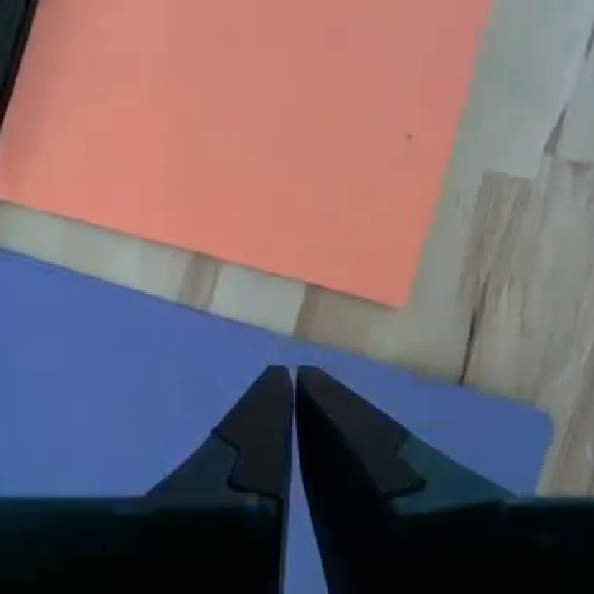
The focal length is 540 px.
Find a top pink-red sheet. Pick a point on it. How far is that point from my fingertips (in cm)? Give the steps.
Where the fingertips would meet: pixel (297, 396), depth ≈ 11.0 cm
Top pink-red sheet: pixel (231, 129), depth ≈ 27.0 cm
Ahead = object depth − fingertip depth = 27.0 − 11.0 = 16.0 cm
Right of the fingertips ≈ -1.8 cm
Down from the fingertips ≈ -10.7 cm
Total distance = √(ahead² + right² + down²) = √(16.0² + (-1.8)² + (-10.7)²) = 19.3 cm
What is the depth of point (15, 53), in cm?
28.9
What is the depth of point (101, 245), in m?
0.280
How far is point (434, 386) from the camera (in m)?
0.245
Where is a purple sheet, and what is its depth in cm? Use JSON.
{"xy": [84, 377], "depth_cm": 27.6}
